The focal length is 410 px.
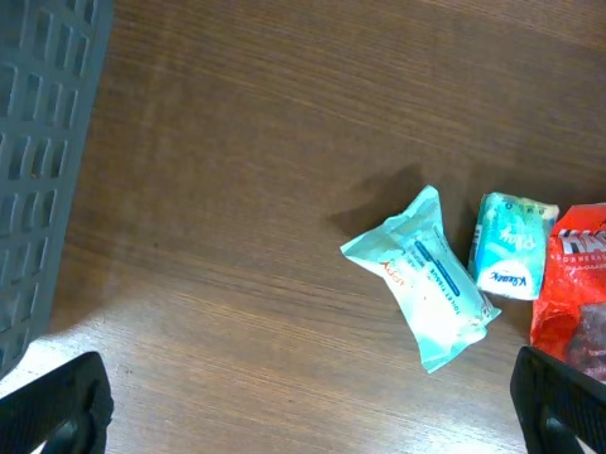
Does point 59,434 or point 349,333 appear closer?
point 59,434

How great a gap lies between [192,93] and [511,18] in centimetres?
26.2

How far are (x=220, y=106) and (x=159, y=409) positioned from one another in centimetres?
27.2

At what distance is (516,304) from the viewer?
340mm

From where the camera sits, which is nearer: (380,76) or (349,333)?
(380,76)

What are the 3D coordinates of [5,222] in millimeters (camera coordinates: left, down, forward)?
(185, -3, 257)

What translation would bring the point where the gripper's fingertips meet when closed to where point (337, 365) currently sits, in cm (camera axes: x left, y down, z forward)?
(-2.9, 8.6, 25.9)

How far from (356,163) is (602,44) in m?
0.215

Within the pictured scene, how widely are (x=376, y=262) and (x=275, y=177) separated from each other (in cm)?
10.9

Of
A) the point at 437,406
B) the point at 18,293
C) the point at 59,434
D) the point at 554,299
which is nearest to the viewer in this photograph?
the point at 59,434

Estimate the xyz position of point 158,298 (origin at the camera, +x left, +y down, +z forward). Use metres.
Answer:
(0.125, 0.062, 0.358)

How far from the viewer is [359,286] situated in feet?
1.137

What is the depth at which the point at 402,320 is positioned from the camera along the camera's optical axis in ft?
1.139

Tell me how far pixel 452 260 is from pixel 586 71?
188 mm

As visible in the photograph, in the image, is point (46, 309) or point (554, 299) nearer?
point (554, 299)

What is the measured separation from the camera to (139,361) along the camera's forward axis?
365 millimetres

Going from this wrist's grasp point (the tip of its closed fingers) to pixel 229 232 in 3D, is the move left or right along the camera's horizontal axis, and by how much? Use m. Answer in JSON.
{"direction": "left", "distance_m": 0.064}

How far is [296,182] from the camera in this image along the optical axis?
341 mm

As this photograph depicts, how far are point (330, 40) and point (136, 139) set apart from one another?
178 millimetres

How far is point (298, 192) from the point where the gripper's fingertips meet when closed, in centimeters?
25.4

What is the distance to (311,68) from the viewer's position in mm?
331

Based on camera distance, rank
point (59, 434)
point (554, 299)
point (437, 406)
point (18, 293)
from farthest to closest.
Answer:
point (437, 406) > point (554, 299) > point (18, 293) > point (59, 434)

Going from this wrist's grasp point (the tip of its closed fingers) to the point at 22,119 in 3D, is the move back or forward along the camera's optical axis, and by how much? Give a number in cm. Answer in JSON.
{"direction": "forward", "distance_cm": 14.9}

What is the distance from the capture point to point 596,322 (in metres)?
0.302

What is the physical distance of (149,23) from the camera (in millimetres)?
334

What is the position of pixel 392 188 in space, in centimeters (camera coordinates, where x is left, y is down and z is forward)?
(-7.3, -3.2, 33.6)

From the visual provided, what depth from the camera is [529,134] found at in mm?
325
